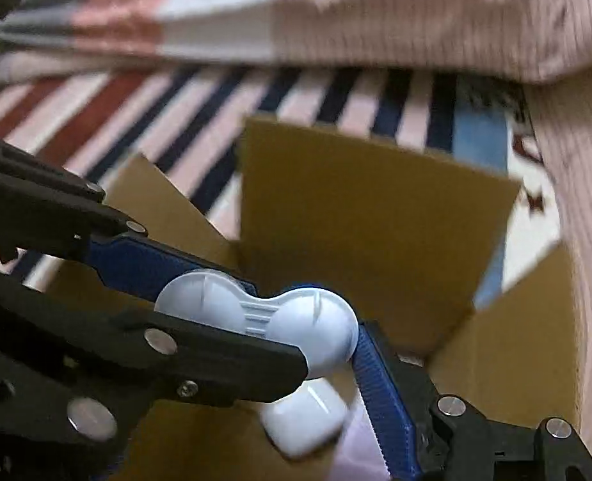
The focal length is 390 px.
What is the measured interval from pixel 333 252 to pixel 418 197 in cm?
5.4

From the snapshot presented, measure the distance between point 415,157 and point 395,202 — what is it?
0.02 m

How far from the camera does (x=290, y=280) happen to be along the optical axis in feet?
0.74

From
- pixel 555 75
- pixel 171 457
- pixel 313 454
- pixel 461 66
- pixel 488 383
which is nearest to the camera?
pixel 488 383

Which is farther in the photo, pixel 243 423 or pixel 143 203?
pixel 243 423

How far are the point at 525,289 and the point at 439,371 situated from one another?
83mm

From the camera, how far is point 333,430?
23.0 centimetres

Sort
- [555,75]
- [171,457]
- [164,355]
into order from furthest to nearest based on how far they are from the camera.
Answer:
[555,75], [171,457], [164,355]

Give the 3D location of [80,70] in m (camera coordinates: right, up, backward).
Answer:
(-0.333, 0.269, -0.512)

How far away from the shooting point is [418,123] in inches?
17.02

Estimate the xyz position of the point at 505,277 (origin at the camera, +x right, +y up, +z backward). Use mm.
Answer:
(187, -34, -316)

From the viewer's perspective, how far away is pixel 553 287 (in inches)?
5.21

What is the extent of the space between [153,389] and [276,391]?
41 millimetres

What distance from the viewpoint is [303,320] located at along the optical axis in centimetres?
10.8

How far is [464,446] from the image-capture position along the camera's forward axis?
6.7 cm

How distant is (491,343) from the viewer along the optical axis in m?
0.17

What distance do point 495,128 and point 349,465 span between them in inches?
15.75

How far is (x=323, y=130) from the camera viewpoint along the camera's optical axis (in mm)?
168

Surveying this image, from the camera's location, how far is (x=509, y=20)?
335 millimetres

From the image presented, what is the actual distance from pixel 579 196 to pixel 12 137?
27.56 inches

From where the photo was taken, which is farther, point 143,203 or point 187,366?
point 143,203

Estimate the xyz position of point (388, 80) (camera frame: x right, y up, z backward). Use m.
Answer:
(0.127, 0.209, -0.483)

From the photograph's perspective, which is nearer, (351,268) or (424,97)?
(351,268)
